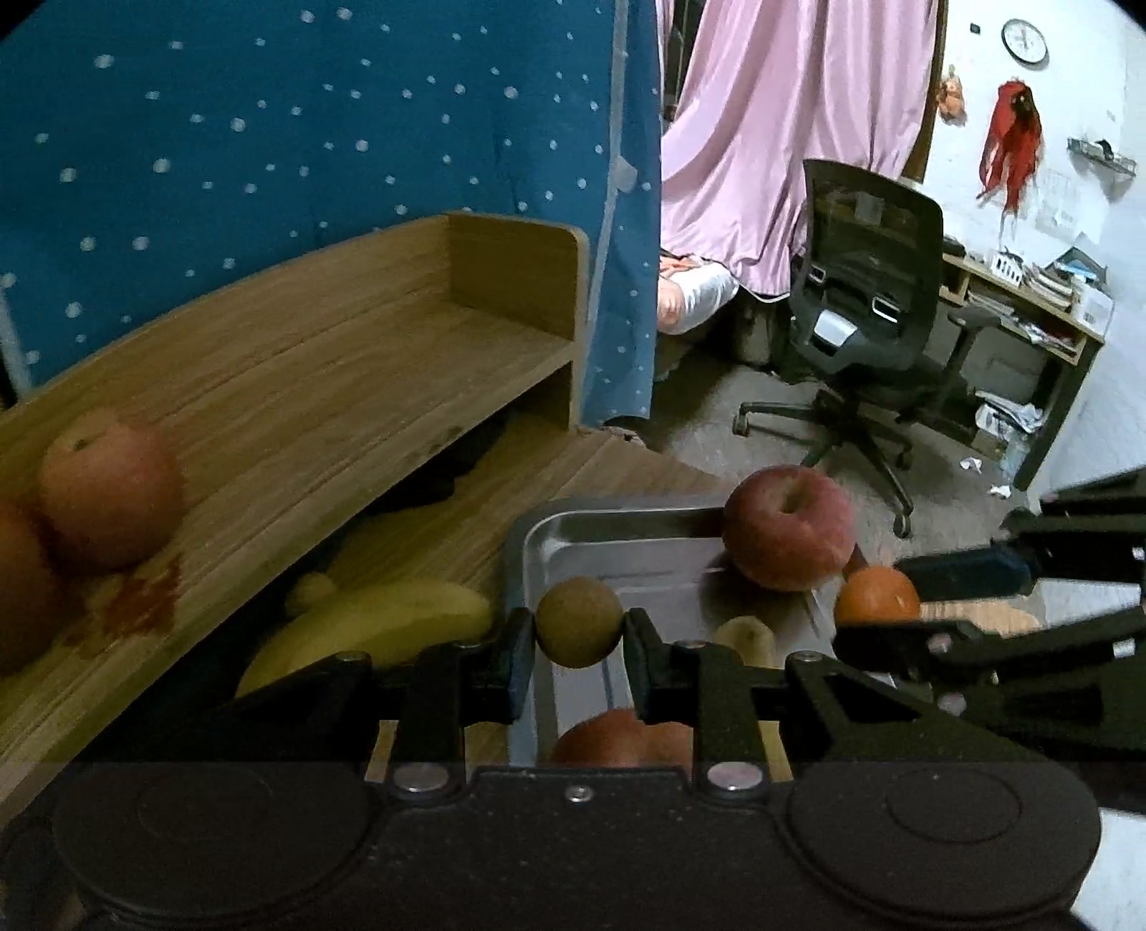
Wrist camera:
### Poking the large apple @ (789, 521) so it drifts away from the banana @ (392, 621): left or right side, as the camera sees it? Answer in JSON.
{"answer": "left"}

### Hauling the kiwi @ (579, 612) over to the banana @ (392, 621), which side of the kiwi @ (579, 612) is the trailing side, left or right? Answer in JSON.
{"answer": "right"}

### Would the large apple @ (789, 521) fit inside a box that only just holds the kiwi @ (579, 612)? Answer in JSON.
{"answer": "no"}

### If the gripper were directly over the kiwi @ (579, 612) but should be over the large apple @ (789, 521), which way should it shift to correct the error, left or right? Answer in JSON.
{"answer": "right"}

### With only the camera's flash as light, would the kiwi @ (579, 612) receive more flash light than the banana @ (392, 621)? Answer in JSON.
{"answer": "yes"}

